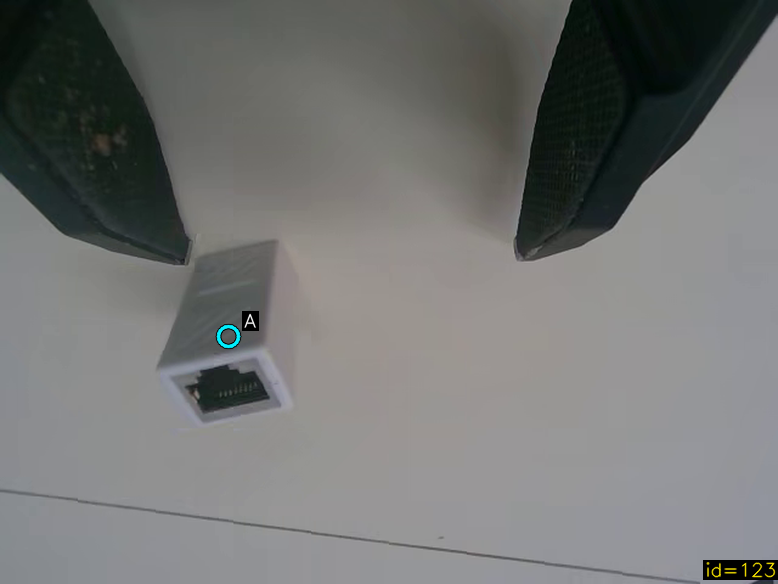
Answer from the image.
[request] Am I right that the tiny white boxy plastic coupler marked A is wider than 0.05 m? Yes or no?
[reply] no
